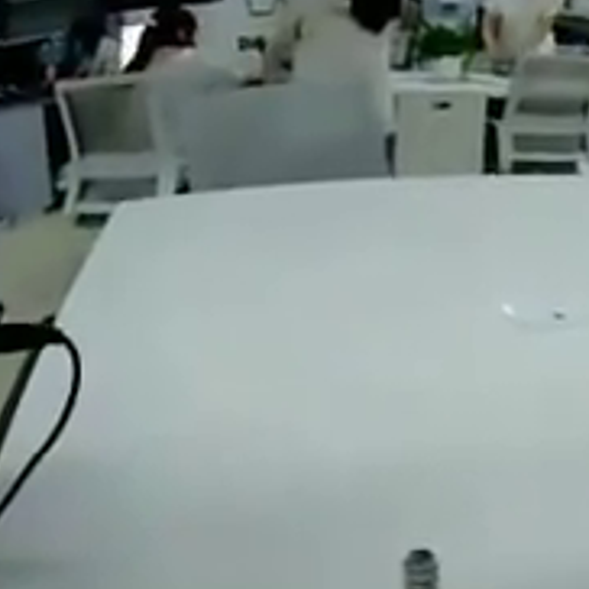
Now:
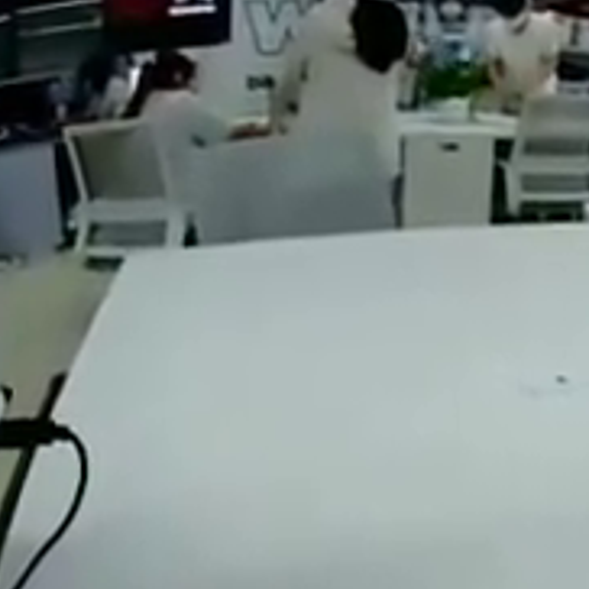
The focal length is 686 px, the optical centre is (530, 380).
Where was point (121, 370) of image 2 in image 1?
[114, 305]
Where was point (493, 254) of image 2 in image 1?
[489, 199]
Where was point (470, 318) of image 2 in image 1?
[466, 259]
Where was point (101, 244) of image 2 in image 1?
[92, 200]
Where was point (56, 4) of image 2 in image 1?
out of view
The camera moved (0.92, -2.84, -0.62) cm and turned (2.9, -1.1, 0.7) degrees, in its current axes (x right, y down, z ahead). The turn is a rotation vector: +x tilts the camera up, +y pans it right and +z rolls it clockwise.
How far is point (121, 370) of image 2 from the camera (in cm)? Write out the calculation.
Same point in image 1: (114, 305)
Lens distortion: too large to triangulate
Depth: about 62.1 cm
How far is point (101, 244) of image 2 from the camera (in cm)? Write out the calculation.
Same point in image 1: (92, 200)
Lens distortion: too large to triangulate
Depth: about 217.4 cm
